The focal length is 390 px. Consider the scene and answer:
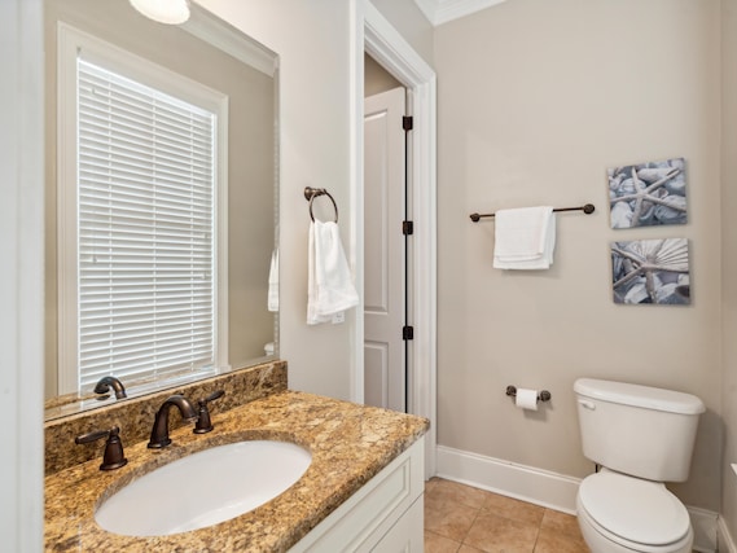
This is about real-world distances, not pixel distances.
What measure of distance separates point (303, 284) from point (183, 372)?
477mm

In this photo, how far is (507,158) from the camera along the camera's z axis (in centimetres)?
208

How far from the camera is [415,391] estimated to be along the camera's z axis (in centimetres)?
229

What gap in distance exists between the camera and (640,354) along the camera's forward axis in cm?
178

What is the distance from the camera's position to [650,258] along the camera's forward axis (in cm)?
172

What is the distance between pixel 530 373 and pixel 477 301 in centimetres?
46

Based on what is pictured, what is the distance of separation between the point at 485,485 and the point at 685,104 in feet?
6.89

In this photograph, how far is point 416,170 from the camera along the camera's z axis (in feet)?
7.35

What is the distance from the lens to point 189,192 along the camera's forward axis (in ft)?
3.44

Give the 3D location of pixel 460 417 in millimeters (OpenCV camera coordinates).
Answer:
(532, 815, 2248)

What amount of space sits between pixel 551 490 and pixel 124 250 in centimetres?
216

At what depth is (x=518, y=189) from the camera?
2049 millimetres

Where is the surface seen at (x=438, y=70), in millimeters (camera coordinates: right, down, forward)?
(411, -1206, 2284)

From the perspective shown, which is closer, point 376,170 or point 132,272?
point 132,272

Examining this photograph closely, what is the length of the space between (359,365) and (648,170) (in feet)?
5.08

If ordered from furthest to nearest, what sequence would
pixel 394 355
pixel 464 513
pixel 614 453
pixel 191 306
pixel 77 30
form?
pixel 394 355, pixel 464 513, pixel 614 453, pixel 191 306, pixel 77 30

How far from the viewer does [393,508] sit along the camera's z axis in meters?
0.92

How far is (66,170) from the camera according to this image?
82 centimetres

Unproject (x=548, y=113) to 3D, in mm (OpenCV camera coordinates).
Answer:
(919, -832, 1976)

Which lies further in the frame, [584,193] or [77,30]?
[584,193]

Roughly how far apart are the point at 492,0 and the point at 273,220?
184cm

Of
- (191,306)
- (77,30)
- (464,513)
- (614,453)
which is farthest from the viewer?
(464,513)

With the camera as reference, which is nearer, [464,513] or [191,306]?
[191,306]
